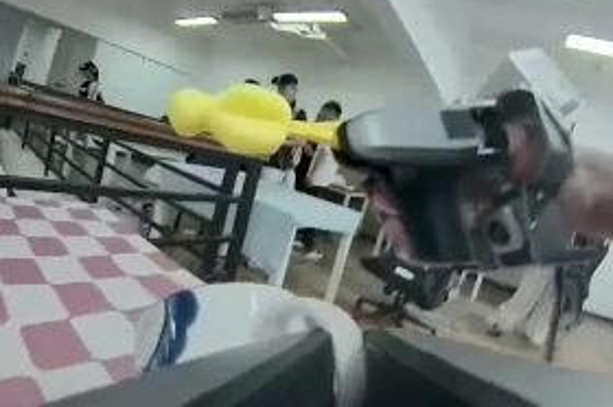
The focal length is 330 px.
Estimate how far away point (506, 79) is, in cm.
21.9
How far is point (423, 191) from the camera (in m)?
0.207
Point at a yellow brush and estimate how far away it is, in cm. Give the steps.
Position in the image: (250, 119)
Opposite edges: (243, 154), (265, 90)
Size in pixels = sqrt((265 - 243)^2 + (154 - 90)^2) = 68 px
Physical size: about 3.3 cm
Distance = focal length * physical size / size in pixels = 330 * 3.3 / 68 = 16.0 cm
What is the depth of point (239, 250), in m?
1.416
